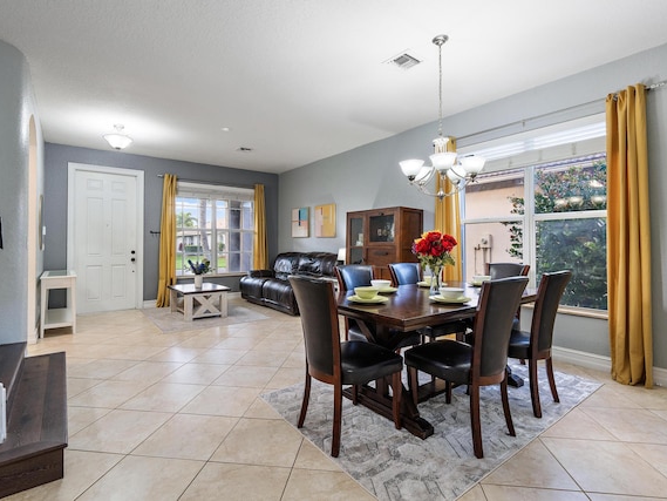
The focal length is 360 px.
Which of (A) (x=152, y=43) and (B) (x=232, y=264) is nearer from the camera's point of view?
(A) (x=152, y=43)

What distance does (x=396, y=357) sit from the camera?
203cm

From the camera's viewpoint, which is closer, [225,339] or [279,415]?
[279,415]

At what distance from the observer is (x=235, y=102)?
12.7 ft

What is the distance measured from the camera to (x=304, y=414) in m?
2.09

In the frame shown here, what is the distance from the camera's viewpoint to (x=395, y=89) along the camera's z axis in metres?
3.54

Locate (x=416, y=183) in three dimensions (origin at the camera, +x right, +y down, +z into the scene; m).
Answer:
(1.05, -0.84, 4.54)

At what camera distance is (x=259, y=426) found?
213 cm

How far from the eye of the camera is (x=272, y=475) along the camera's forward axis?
1677mm

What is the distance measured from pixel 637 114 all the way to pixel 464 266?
2.07 meters

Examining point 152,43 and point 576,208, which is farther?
point 576,208

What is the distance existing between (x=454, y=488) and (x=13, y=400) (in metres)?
2.48

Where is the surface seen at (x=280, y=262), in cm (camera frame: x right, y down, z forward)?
(-101, 22, 683)

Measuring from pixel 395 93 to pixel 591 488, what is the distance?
3.36m

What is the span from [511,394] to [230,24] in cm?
329

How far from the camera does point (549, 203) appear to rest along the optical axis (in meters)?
3.56

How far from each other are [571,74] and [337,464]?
3686 mm

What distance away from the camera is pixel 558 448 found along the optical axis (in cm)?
191

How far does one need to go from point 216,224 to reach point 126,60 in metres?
4.12

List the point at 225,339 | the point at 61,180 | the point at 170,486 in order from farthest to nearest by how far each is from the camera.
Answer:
the point at 61,180
the point at 225,339
the point at 170,486

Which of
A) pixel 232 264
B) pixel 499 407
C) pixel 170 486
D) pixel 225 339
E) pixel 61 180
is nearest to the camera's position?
pixel 170 486

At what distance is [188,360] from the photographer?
3302mm

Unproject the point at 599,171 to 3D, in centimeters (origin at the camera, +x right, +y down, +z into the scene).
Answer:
(240, -71, 326)
